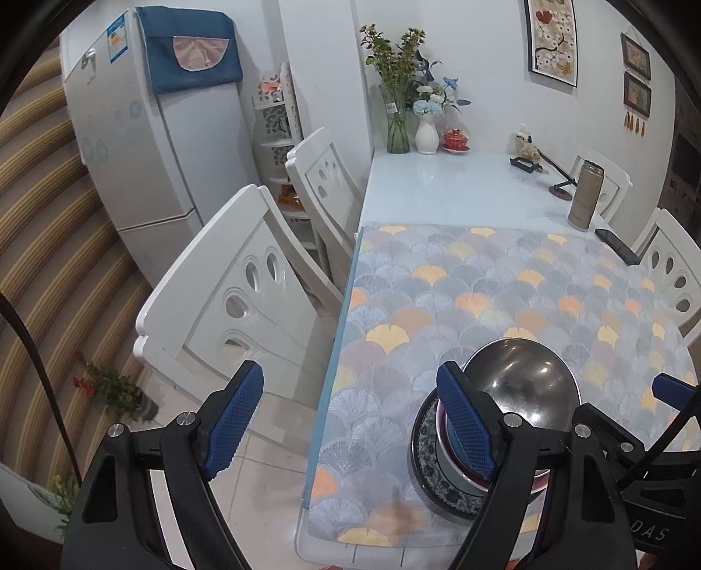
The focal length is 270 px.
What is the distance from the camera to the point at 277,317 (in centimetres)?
42.2

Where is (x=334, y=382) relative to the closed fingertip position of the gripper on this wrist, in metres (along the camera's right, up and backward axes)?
(-0.014, -0.070, -0.172)

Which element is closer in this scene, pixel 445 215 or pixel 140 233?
pixel 445 215

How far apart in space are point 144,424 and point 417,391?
136.7 centimetres

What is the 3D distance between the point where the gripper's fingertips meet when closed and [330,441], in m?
0.172

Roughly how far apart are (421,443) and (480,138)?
1.105 m

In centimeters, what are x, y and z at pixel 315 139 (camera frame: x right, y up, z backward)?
(-8.5, 40.4, -62.8)

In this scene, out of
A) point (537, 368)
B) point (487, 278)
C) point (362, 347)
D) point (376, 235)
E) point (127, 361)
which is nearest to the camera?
point (537, 368)

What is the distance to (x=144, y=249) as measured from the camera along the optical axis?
0.825 metres

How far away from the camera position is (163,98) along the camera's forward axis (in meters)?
0.479

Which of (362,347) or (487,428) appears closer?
(487,428)

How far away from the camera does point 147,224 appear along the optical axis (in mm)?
736

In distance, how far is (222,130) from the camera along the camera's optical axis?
2.593 ft

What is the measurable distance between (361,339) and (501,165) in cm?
86.7

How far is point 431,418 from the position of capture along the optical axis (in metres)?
0.239

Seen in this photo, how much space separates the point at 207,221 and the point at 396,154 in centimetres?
71.3

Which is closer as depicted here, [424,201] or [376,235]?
[376,235]

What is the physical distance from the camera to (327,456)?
23.9 cm

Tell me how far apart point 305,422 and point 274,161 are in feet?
3.327

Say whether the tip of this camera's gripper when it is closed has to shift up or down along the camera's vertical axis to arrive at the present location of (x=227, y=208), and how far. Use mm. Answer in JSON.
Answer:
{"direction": "up", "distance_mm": 154}

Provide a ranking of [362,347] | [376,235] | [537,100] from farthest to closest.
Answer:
[537,100]
[376,235]
[362,347]

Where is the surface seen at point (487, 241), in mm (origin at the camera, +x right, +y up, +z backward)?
(267, 97, -457)

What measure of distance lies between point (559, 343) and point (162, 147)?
3.250 feet

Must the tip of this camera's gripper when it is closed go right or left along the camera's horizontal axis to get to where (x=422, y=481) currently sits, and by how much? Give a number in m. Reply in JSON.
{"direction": "right", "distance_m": 0.069}

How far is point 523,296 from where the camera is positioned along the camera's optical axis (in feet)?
1.168

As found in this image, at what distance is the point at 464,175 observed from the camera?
0.712m

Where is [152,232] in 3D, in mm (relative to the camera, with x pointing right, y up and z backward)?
(-694, 215, -757)
